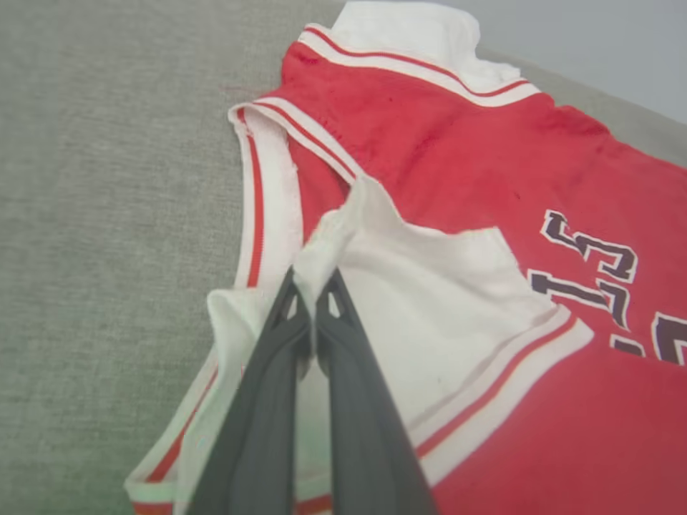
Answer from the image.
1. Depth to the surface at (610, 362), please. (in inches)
Roughly 6.0 inches.
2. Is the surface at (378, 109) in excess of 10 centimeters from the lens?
Yes.
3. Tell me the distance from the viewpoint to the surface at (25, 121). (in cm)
It's about 13.2 centimeters away.
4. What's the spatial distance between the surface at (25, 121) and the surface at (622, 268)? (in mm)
roughly 299 millimeters
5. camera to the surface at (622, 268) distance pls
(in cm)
The surface at (622, 268) sits about 19.7 centimeters away.
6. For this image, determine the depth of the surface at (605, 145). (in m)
Somewhere near 0.255 meters.
